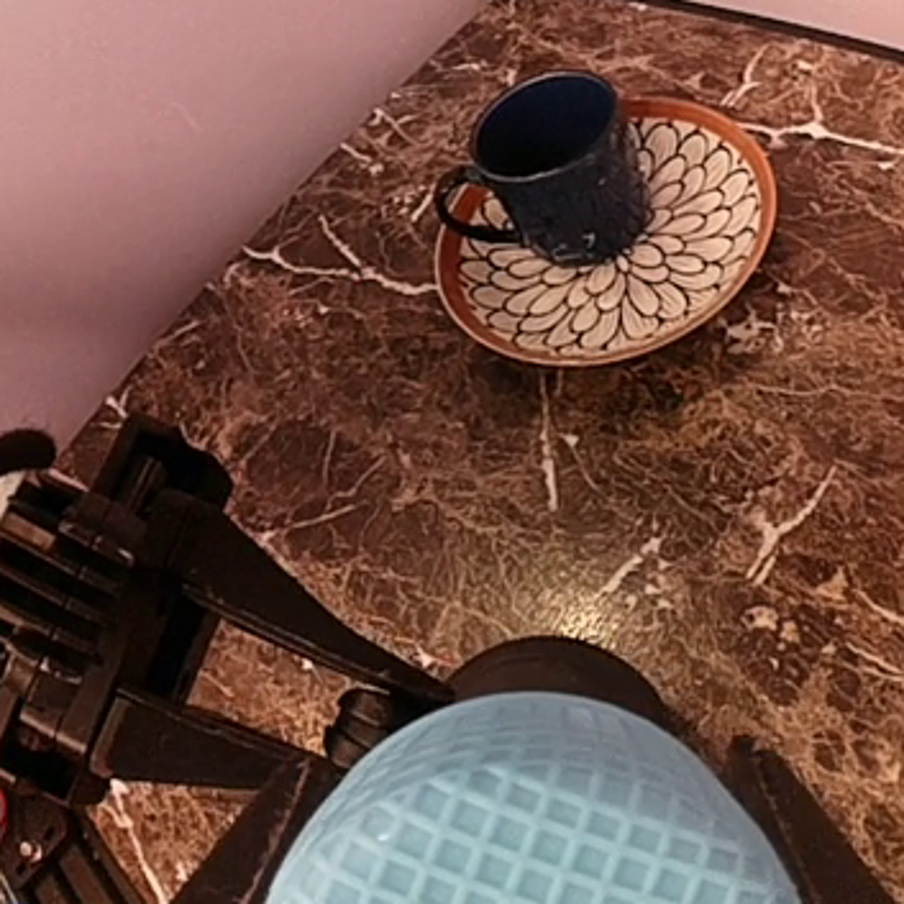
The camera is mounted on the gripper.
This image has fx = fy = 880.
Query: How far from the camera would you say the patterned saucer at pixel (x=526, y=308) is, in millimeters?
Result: 516 millimeters or so.
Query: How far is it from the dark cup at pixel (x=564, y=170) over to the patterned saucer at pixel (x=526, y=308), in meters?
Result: Roughly 0.096 meters.
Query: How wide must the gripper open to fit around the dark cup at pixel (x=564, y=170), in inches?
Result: Close to 4.1 inches.
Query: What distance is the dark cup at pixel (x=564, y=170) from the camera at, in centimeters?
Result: 45.4 centimeters or so.
